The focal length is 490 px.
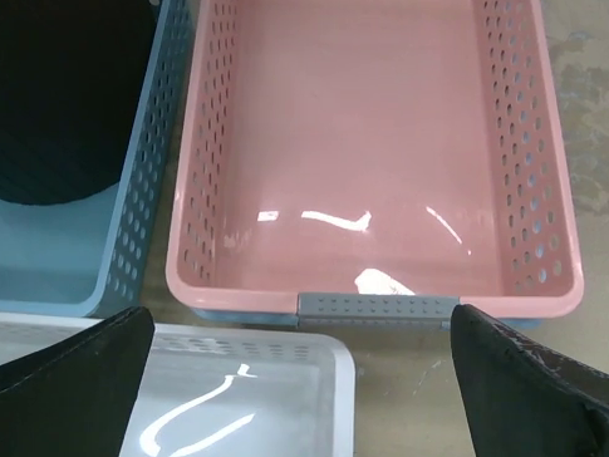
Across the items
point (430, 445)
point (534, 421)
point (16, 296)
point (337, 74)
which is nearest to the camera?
point (534, 421)

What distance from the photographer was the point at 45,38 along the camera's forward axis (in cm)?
24.3

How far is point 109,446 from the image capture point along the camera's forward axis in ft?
0.394

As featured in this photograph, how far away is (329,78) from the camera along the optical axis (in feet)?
1.380

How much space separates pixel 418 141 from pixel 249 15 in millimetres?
188

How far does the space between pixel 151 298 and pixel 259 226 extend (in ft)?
0.308

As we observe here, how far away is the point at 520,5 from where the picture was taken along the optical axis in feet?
1.063

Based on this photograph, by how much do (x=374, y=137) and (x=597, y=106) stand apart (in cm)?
20.0

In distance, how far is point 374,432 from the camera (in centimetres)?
32.4

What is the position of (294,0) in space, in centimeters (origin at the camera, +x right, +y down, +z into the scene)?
(-0.9, -20.4, 43.9)

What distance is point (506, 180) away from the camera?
347 millimetres

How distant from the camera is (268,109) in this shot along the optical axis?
1.347 feet

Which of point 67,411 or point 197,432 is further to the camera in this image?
point 197,432

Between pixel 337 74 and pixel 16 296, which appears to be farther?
pixel 337 74

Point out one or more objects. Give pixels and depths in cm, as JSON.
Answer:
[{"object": "pink basket", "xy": [358, 118], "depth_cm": 40.8}]

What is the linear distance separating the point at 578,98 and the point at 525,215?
0.577 ft

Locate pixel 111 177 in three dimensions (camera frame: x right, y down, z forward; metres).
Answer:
(-0.146, -0.038, 0.376)

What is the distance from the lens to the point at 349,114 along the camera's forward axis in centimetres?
40.9
